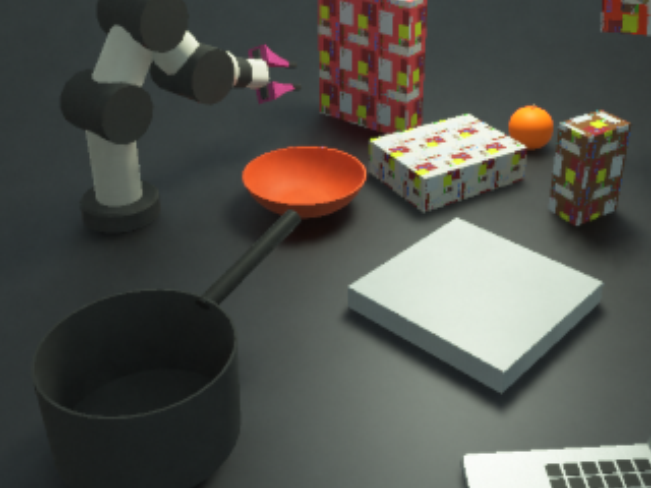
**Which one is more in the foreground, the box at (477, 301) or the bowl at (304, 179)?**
box

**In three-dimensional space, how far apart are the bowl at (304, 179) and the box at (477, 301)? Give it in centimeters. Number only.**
44

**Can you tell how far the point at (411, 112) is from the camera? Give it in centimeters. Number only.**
153

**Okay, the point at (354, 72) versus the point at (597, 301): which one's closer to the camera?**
point at (597, 301)

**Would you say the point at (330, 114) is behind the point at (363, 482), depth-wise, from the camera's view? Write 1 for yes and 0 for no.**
1

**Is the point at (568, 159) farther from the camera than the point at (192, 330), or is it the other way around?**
point at (568, 159)

